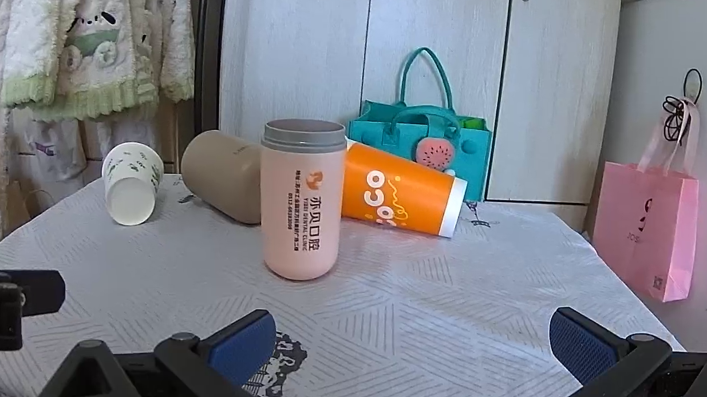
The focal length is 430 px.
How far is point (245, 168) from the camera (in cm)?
36.1
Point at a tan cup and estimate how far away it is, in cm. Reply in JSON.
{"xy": [222, 175], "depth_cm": 36.6}
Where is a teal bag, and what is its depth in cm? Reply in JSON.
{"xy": [434, 143], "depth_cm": 82.6}
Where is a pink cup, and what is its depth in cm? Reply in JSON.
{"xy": [301, 200], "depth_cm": 27.7}
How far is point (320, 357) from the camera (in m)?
0.23
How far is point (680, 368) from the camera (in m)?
0.07
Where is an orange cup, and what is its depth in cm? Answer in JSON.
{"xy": [402, 198], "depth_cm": 39.3}
